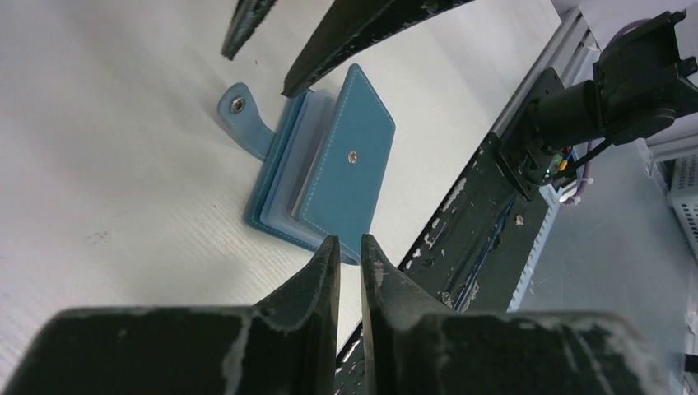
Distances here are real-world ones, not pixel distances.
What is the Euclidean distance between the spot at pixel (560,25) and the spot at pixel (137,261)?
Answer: 61.6 cm
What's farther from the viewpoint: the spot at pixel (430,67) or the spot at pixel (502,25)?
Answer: The spot at pixel (502,25)
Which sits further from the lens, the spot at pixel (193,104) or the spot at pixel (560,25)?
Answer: The spot at pixel (560,25)
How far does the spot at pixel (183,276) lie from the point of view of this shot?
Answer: 18.4 cm
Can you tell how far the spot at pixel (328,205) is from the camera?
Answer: 19.2 cm
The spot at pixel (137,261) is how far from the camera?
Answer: 17.3 cm
